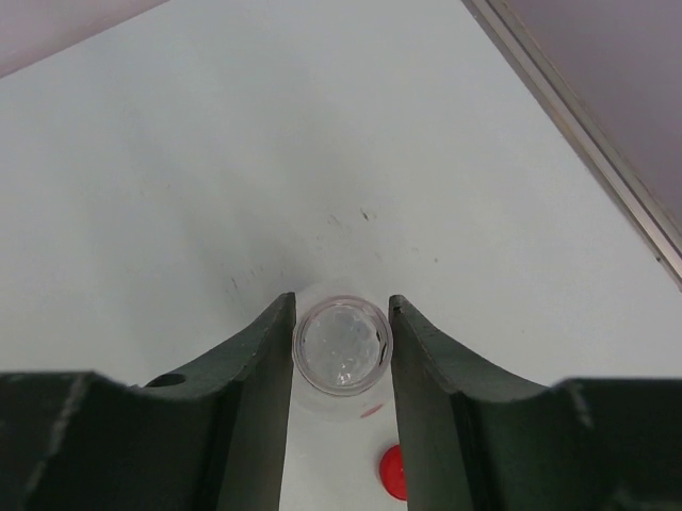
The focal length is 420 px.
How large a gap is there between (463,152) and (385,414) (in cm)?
20.2

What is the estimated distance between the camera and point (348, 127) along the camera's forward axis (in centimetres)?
32.0

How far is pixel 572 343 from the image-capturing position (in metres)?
0.299

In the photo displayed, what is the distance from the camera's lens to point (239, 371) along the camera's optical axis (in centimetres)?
8.2

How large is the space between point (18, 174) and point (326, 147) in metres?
0.223

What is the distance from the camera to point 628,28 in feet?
1.032

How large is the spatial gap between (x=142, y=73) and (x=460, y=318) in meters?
0.303

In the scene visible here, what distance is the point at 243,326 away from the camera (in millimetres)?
286

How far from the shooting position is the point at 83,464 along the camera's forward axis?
3.1cm

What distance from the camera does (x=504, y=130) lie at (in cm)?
32.8

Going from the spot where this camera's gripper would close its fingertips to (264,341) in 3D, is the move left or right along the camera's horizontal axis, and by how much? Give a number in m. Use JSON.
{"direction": "left", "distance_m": 0.018}

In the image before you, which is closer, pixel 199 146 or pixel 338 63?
pixel 199 146

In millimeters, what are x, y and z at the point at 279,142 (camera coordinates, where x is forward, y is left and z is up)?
(314, 50, 88)

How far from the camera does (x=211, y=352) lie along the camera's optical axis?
9.3cm

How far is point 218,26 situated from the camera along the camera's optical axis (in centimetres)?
33.0

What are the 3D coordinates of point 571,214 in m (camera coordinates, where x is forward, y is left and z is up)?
(0.318, -0.174, 0.034)

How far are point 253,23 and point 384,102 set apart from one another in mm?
124

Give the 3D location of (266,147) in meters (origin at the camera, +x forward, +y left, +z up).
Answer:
(0.312, 0.059, 0.083)

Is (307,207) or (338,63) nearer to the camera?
(307,207)

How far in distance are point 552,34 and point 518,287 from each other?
0.785 ft

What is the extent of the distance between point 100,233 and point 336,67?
8.51 inches

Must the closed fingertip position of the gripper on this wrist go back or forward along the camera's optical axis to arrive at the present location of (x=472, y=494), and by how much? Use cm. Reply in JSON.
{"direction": "back", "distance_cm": 10.0}

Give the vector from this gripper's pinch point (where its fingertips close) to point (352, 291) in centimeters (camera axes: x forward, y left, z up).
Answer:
(14.6, -0.6, -0.6)

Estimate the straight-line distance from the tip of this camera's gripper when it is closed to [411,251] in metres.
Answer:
0.164
